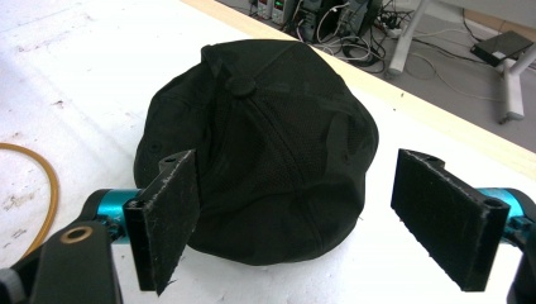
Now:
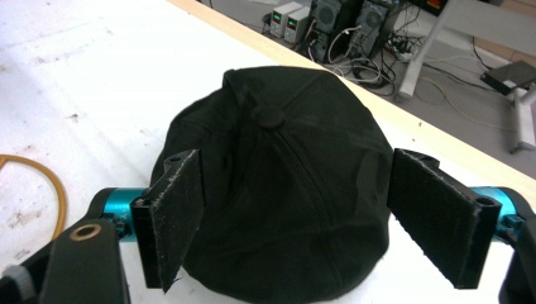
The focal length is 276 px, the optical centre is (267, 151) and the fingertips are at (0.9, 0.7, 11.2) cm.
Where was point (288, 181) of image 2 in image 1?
[261, 143]
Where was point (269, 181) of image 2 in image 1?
[244, 146]
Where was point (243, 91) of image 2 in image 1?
[217, 64]
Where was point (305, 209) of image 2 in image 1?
[277, 168]
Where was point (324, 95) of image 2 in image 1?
[295, 64]
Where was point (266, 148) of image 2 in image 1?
[240, 116]
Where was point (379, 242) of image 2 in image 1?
[354, 201]
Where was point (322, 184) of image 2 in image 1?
[293, 145]
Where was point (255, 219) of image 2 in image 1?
[233, 181]
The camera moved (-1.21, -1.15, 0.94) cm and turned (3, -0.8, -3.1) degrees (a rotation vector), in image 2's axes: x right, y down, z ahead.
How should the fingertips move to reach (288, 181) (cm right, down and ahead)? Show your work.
In image 1: (261, 143)
Lens distortion: small
Corrected for the turn = (261, 143) rotated by (-3, 0.8, 3.1) degrees = (265, 157)
Shift in y = 157 - 181 = -24 px
Pixels from centre = 157 - 151 = 6 px
Depth = (focal length * move down - pixels from centre * move ahead) / shift = (276 * (-1.15) - 6 * 0.94) / (-24) = (-317.4 - 5.64) / (-24) = -323.04 / (-24) = 13.5 cm
Right of the camera = (x - centre x) * depth / focal length = (288 - 267) * 13.5 / 276 = 1.0 cm
Down from the camera = (y - centre y) * depth / focal length = (181 - 151) * 13.5 / 276 = 1.5 cm
From the fingertips = (right, down, depth) - fingertips = (1.0, 1.5, 13.5) - (0.9, 0.7, 11.2) = (0.1, 0.8, 2.3) cm
Between the fingers? no
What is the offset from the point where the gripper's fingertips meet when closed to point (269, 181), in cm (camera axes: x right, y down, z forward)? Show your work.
In image 1: (244, 146)
Lens distortion: small
Corrected for the turn = (244, 146) rotated by (-3, 0.8, 3.1) degrees = (248, 159)
Shift in y = 159 - 181 = -22 px
Pixels from centre = 159 - 151 = 8 px
Depth = (focal length * move down - pixels from centre * move ahead) / shift = (276 * (-1.15) - 8 * 0.94) / (-22) = (-317.4 - 7.52) / (-22) = -324.92 / (-22) = 14.8 cm
Right of the camera = (x - centre x) * depth / focal length = (269 - 267) * 14.8 / 276 = 0.1 cm
Down from the camera = (y - centre y) * depth / focal length = (181 - 151) * 14.8 / 276 = 1.6 cm
From the fingertips = (right, down, depth) - fingertips = (0.1, 1.6, 14.8) - (0.9, 0.7, 11.2) = (-0.8, 0.9, 3.6) cm
Between the fingers? no
